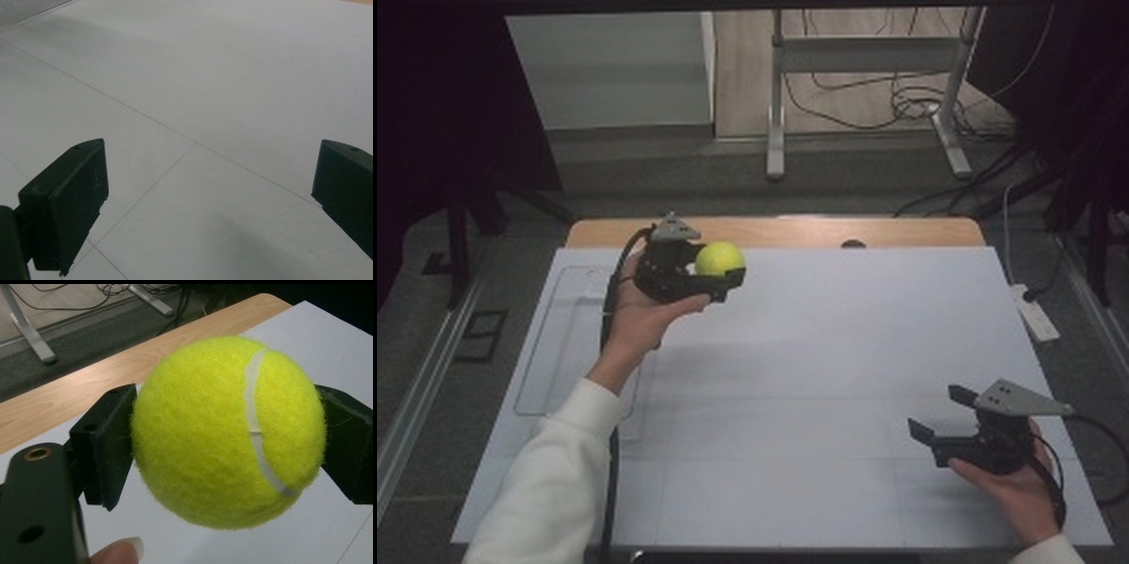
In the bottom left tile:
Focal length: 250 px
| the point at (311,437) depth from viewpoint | 8 cm |
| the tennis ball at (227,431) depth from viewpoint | 7 cm |
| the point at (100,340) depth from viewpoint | 156 cm |
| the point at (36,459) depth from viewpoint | 7 cm |
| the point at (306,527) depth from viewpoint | 24 cm |
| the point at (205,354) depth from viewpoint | 8 cm |
